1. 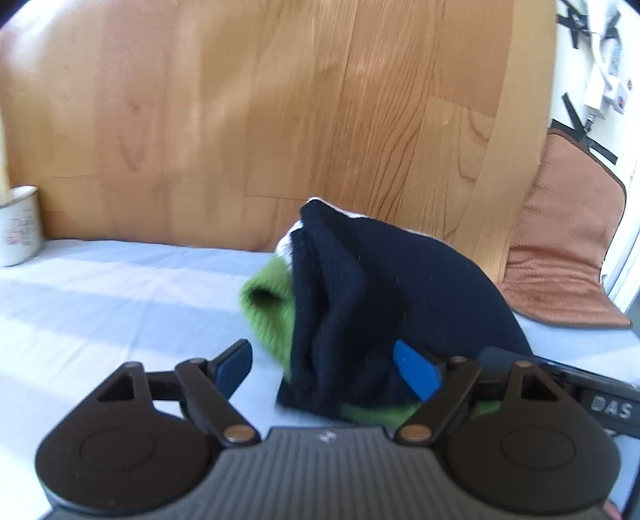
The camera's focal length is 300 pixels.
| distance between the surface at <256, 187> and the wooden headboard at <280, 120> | 74 millimeters |
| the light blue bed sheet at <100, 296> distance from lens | 217 millimeters |
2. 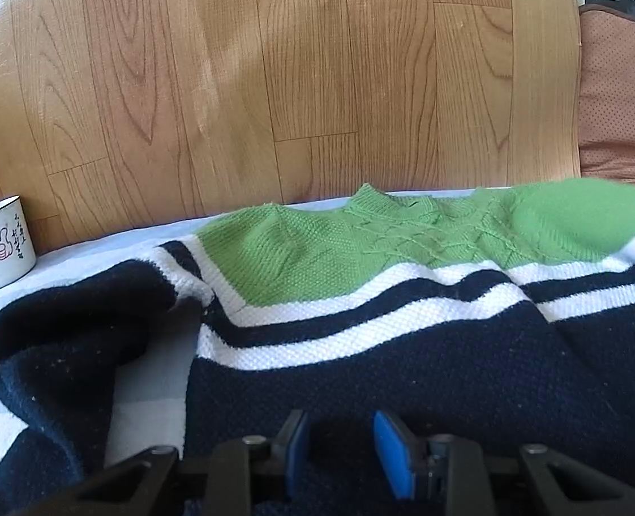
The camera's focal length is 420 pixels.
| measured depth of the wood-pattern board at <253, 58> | 380 millimeters |
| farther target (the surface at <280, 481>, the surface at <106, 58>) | The surface at <106, 58> |
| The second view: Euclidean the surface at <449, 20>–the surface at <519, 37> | 82 millimeters |
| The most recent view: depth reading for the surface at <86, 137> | 388 millimeters |
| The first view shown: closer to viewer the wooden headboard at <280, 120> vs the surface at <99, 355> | The surface at <99, 355> |
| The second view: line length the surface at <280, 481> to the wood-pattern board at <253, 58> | 389 millimeters |
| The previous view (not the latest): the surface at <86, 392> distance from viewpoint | 138 millimeters |
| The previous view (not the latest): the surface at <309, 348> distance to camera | 143 millimeters |
